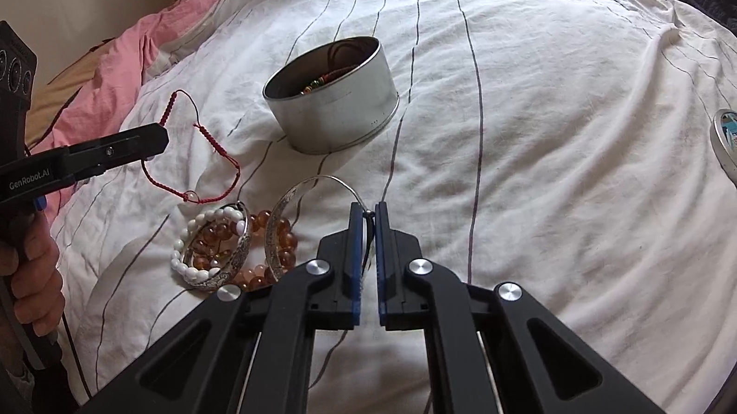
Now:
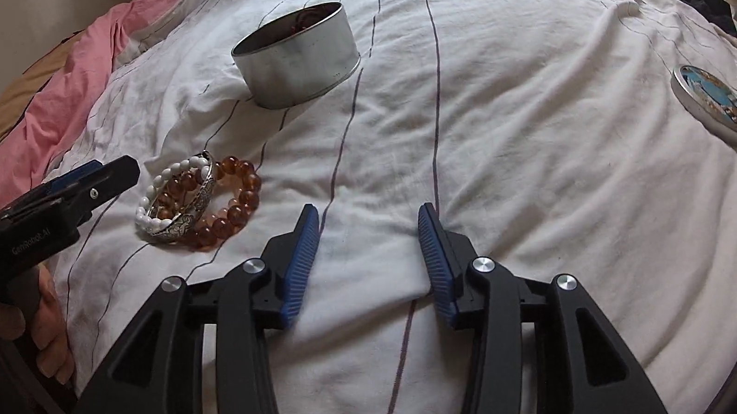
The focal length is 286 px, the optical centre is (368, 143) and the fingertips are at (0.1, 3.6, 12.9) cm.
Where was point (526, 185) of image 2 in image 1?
[559, 269]
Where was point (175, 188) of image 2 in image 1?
[210, 236]
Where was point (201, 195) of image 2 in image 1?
[238, 253]
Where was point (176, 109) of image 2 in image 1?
[208, 145]
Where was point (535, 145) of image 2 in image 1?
[573, 224]
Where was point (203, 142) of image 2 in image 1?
[237, 187]
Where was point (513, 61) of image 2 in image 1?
[559, 117]
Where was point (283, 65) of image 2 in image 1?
[318, 113]
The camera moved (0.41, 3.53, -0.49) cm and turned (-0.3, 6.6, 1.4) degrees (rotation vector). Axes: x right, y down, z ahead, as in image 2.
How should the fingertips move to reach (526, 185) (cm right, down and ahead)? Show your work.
In image 1: (559, 269)
Lens distortion: too large to triangulate
Estimated depth: about 11.3 cm
Right of the camera: about 7.1 cm
Down from the camera: about 1.9 cm
From the fingertips = (right, down, depth) - fingertips = (7.1, 1.9, 11.3) - (0.1, 3.6, 12.9) = (7.0, -1.7, -1.6) cm
Between the fingers? no
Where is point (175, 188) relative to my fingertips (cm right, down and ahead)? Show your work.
In image 1: (210, 236)
Lens distortion: too large to triangulate
Estimated depth: about 15.4 cm
Right of the camera: about -12.6 cm
Down from the camera: about 2.9 cm
From the fingertips = (right, down, depth) - fingertips = (-12.6, 2.9, 15.4) - (0.1, 3.6, 12.9) = (-12.7, -0.7, 2.5) cm
Between the fingers? no
